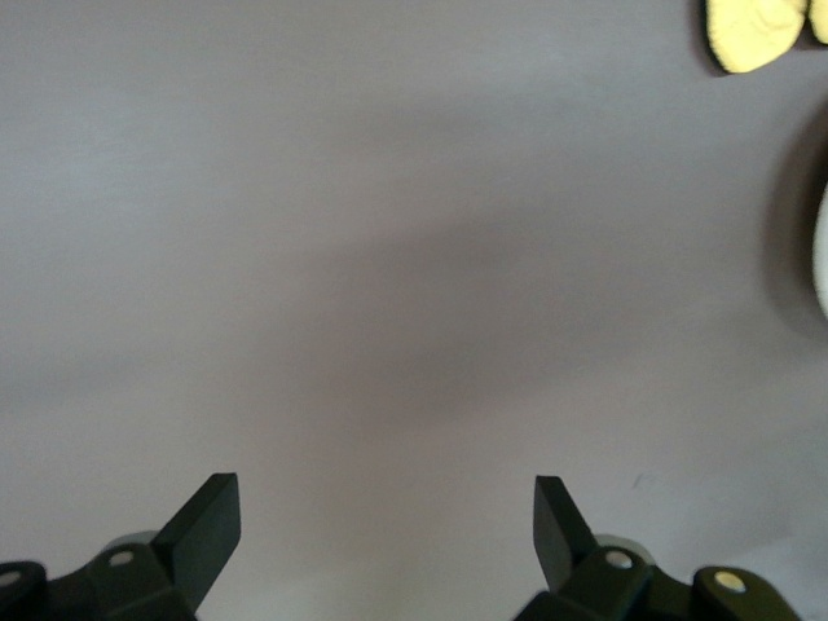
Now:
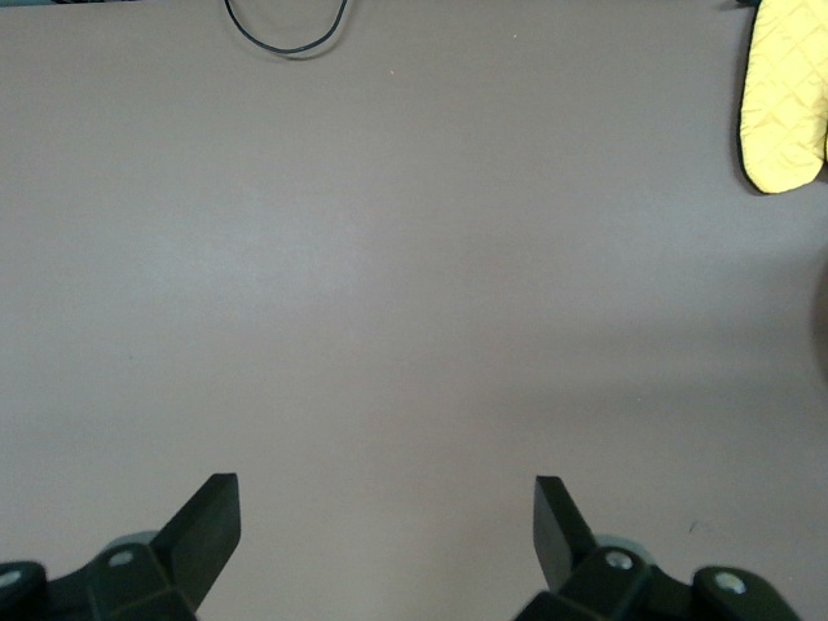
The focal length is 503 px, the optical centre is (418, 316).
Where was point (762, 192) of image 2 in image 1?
[727, 71]
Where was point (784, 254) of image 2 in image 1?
[746, 154]
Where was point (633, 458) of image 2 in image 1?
[582, 434]
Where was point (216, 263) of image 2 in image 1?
out of view
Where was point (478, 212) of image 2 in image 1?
[340, 156]
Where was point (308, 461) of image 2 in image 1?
hidden
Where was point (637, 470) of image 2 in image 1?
[587, 445]
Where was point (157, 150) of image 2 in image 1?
out of view
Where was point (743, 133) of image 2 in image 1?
out of view
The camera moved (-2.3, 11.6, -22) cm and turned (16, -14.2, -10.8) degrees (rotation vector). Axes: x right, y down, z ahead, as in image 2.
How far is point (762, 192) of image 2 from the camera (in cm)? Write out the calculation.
In image 1: (727, 71)
Lens distortion: small
With the camera's turn undone = (727, 71) rotated by (-16, 14.2, 10.8) degrees = (931, 274)
Parallax in x = 931 - 762 = 169 px
Pixels from centre = 931 - 418 = 513 px
Depth = (focal length × move right - pixels from centre × move ahead) / parallax = (503 × (-2.3) - 513 × (-22)) / 169 = (-1156.9 - (-11286)) / 169 = 10129.1 / 169 = 59.9 cm
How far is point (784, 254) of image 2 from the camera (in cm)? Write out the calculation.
In image 1: (746, 154)
Lens distortion: small
With the camera's turn undone = (746, 154) rotated by (-16, 14.2, 10.8) degrees = (962, 368)
Parallax in x = 962 - 784 = 178 px
Pixels from centre = 962 - 418 = 544 px
Depth = (focal length × move right - pixels from centre × move ahead) / parallax = (503 × (-2.3) - 544 × (-22)) / 178 = (-1156.9 - (-11968)) / 178 = 10811.1 / 178 = 60.7 cm
